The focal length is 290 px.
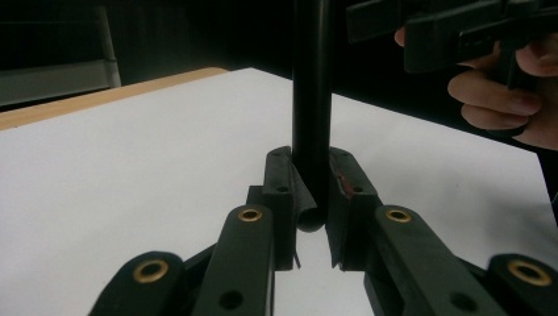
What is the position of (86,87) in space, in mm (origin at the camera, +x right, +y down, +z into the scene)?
(-1018, -373, 1496)

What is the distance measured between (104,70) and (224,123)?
1.518 metres

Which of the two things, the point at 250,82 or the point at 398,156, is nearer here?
the point at 398,156

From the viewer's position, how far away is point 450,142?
0.394 metres

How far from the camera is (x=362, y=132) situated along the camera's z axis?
38.6 cm

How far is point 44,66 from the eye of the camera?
52.25 inches

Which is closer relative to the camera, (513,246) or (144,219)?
(144,219)

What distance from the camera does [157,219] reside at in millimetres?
212

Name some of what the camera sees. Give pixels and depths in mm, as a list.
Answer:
- brush handle (311, 99): 76 mm

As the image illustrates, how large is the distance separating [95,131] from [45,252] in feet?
0.543

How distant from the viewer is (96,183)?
238 millimetres

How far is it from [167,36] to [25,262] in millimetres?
2066

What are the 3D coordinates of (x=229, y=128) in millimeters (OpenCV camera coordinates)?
(-60, -36, 351)

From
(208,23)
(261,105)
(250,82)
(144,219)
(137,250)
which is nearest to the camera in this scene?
(137,250)

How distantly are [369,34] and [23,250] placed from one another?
27.1 cm

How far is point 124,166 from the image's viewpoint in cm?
26.2

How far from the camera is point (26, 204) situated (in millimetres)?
210

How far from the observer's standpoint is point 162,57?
1.954 meters
